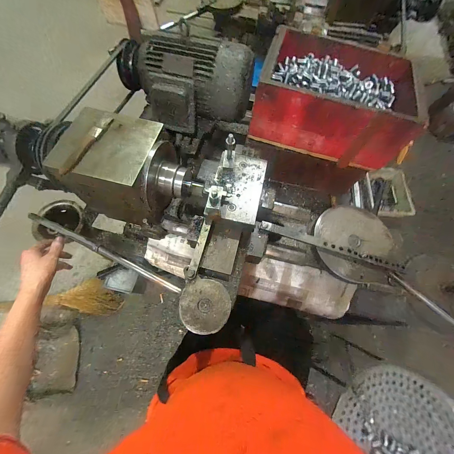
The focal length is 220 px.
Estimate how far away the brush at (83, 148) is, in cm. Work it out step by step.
Edge pixels: (111, 115), (60, 175)
True span across the view ~ 14.6 cm
Span in pixels = sqrt((111 - 60)**2 + (175 - 115)**2) = 79 px
Distance = focal length * true span / span in pixels = 220 * 14.6 / 79 = 40.7 cm
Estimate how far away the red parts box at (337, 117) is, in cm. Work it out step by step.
Edge pixels: (259, 81), (425, 127)
True span across the view ~ 44.2 cm
Span in pixels = sqrt((425 - 259)**2 + (127 - 81)**2) = 172 px
Distance = focal length * true span / span in pixels = 220 * 44.2 / 172 = 56.5 cm
